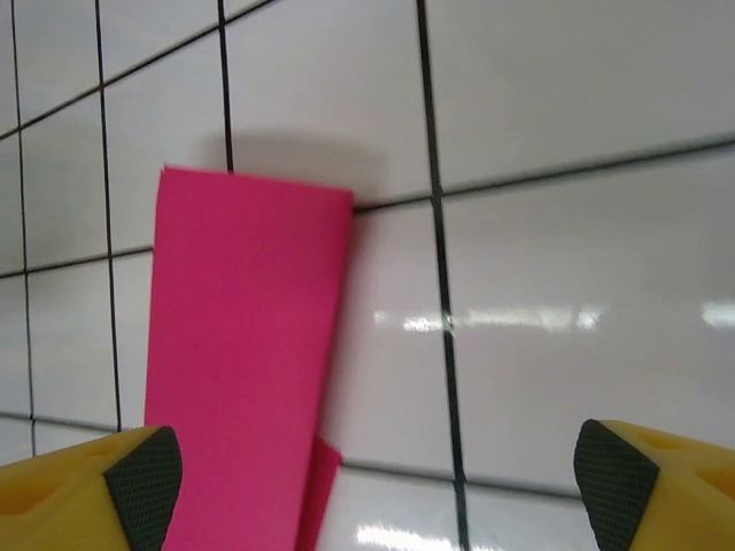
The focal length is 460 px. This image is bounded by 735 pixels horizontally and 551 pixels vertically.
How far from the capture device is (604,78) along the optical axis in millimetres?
134

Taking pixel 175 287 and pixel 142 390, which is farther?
pixel 142 390

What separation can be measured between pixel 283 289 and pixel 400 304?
0.05m

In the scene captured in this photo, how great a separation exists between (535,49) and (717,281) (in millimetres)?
87

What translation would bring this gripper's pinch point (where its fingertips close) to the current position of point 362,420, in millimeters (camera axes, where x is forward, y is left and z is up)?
(83, 4, -20)

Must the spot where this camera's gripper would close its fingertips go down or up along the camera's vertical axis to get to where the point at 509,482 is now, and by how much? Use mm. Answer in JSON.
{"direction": "down", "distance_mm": 32}

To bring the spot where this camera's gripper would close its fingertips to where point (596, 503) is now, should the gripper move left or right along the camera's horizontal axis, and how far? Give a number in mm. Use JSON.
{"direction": "right", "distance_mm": 42}

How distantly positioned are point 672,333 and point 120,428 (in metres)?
0.27

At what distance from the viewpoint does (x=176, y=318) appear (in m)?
0.20

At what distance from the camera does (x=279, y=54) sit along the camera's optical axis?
0.643 ft

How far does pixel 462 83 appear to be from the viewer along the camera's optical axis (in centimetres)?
15.6

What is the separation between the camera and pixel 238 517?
0.635 feet

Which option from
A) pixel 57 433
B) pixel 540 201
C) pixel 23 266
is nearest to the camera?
pixel 540 201

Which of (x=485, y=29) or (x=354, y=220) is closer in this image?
(x=485, y=29)

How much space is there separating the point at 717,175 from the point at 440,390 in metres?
0.10

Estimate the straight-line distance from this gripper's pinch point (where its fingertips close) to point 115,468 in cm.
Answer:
4.8

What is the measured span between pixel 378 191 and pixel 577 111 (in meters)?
0.07

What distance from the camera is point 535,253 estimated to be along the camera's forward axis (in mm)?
144

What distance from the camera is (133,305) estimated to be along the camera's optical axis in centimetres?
24.8

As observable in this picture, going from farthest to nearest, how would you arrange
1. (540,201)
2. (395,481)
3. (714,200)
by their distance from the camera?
(395,481)
(540,201)
(714,200)

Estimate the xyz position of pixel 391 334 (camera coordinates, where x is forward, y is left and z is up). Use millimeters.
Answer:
(170, -9, -20)

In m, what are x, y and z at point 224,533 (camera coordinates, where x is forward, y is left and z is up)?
(0.197, 0.063, -0.111)

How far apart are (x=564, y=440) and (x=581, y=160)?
0.09 meters

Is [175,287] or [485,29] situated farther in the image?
[175,287]

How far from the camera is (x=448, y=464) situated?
159mm

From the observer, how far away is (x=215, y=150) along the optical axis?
0.707ft

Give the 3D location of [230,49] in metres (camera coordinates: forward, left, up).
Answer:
(0.210, 0.064, 0.108)
